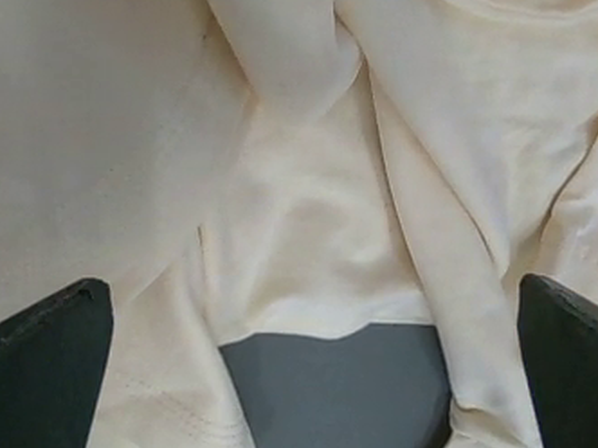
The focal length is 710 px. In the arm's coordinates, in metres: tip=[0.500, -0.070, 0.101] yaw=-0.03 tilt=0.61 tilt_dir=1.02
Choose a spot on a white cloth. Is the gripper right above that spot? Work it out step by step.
White cloth: pixel (283, 51)
Spot straight below the gripper: (233, 189)
Offset right in the image ~ 0.006 m
Offset up in the image ~ 0.046 m
Image right, in the arm's axes = (cos(yaw), sin(yaw)) = (cos(-0.03), sin(-0.03)) = (1.000, -0.030)
Image up, in the arm's axes = (-sin(yaw), cos(yaw)) = (0.030, 1.000)
Move = offset right * image right + offset up * image up = 0.006 * (1.000, -0.030) + 0.046 * (0.030, 1.000) = (0.007, 0.046) m
Goal = tip + move = (0.500, -0.070) + (0.007, 0.046) = (0.507, -0.024) m
Distance to move = sqrt(0.007**2 + 0.046**2) = 0.047 m
Lined up (within 0.02 m)? 0.047 >= 0.02, so no
